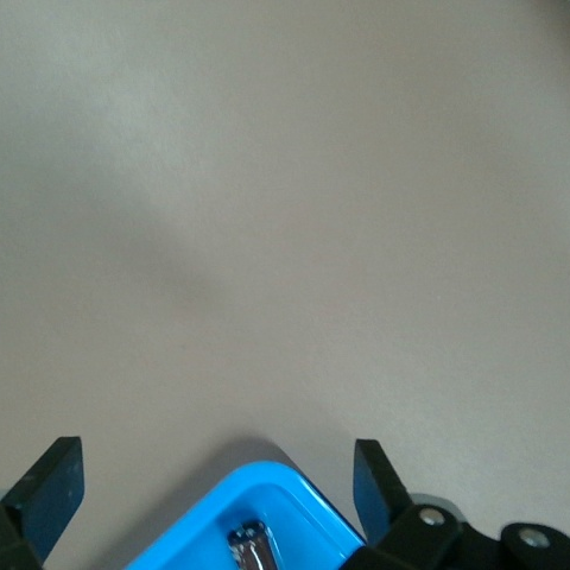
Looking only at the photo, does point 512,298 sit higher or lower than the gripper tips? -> higher
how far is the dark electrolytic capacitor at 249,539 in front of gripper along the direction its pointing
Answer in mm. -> 142 millimeters
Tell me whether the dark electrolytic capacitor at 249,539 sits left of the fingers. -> no
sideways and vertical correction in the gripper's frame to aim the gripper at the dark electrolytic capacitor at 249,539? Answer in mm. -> right by 12 millimeters, down by 124 millimeters
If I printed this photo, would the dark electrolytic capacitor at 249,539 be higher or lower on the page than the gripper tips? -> lower
